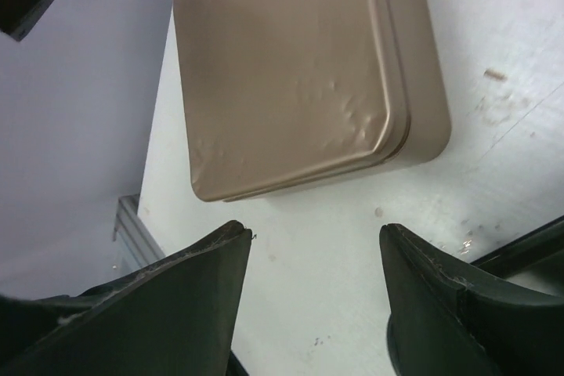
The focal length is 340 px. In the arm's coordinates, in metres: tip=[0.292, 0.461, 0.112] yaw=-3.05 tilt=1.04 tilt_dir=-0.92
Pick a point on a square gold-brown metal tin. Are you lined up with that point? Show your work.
Square gold-brown metal tin: at (314, 90)
Spot straight below the gripper: (414, 209)
Error right in the image ≈ -0.024 m
Error up in the image ≈ 0.067 m
Image right, in the arm's axes = (cos(yaw), sin(yaw)) = (cos(-3.05), sin(-3.05)) = (-0.996, -0.091)
Image up, in the arm's axes = (-sin(yaw), cos(yaw)) = (0.091, -0.996)
Move = error right * image right + error up * image up = -0.024 * (-0.996, -0.091) + 0.067 * (0.091, -0.996) = (0.030, -0.065) m
Target = tip + move = (0.292, 0.461) + (0.030, -0.065) = (0.322, 0.396) m
Length of the move = sqrt(0.030^2 + (-0.065)^2) = 0.072 m
Lined up (within 0.02 m)? 0.072 >= 0.02, so no
